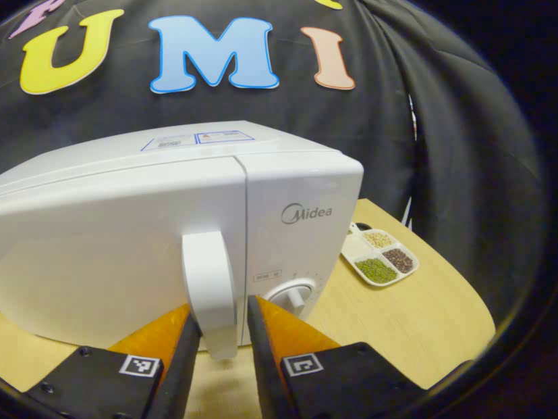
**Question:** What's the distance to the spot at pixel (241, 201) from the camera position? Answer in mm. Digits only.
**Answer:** 108

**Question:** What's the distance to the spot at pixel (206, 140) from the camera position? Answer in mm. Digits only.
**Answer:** 167

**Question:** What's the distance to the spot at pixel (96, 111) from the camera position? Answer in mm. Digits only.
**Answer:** 366

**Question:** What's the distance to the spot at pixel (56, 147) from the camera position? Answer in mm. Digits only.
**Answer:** 329

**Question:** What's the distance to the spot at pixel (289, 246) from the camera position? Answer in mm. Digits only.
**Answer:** 138

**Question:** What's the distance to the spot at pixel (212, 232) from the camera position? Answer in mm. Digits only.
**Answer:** 110

